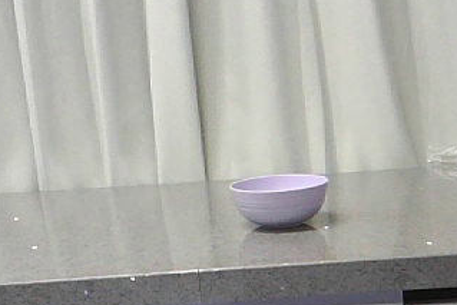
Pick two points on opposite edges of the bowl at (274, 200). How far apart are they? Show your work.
Physical size ≈ 11.7 cm
Edge pixels: (234, 200), (324, 200)
Size in the image = 324 - 234 = 90 px
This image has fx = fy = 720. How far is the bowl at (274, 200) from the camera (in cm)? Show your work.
Distance from the camera = focal length · physical size / size in the image = 720 · 11.7 / 90 = 93.6 cm
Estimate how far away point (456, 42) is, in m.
1.350
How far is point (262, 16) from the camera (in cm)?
132.5
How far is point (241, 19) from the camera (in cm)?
134.0
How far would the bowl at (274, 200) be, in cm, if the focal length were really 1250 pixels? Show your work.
Distance from the camera = focal length · physical size / size in the image = 1250 · 11.7 / 90 = 162.5 cm
